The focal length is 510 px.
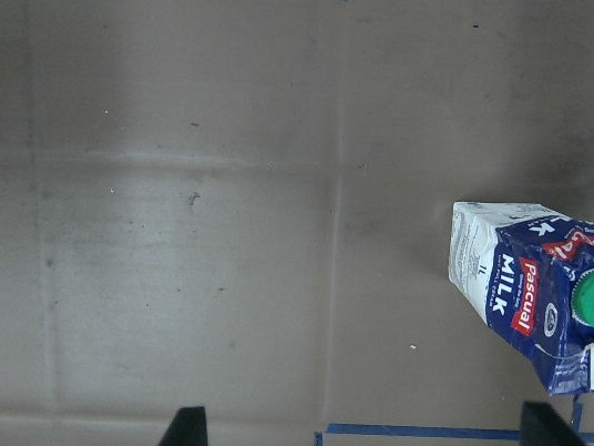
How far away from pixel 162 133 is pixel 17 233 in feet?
0.501

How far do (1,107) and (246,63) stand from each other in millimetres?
203

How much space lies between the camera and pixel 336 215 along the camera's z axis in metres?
0.433

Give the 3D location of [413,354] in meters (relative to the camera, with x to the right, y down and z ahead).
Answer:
(0.104, 0.117, 0.451)

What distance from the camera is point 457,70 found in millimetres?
409

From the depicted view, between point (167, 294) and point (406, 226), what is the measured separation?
0.699ft

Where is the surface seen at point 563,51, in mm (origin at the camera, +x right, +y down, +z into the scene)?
(212, -137, 402)

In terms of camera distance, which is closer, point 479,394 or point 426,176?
point 426,176

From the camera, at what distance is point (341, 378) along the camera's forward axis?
1.500 feet

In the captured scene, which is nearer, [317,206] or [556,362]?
[556,362]

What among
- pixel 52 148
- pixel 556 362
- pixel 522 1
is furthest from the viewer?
pixel 52 148

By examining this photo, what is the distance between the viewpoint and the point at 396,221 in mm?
432

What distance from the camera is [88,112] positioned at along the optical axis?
1.402ft

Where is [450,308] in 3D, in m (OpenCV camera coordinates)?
(0.134, 0.075, 0.442)

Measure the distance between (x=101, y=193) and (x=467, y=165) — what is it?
1.001ft

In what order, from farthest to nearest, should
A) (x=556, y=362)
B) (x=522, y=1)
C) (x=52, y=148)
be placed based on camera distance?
(x=52, y=148), (x=522, y=1), (x=556, y=362)

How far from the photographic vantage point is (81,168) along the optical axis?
435 mm

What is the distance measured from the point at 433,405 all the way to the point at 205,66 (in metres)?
0.353

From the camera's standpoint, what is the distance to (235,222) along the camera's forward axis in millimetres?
438

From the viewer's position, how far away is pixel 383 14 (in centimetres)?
40.4

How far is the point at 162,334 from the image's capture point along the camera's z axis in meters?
0.457

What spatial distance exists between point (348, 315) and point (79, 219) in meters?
0.243

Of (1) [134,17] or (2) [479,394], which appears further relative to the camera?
(2) [479,394]
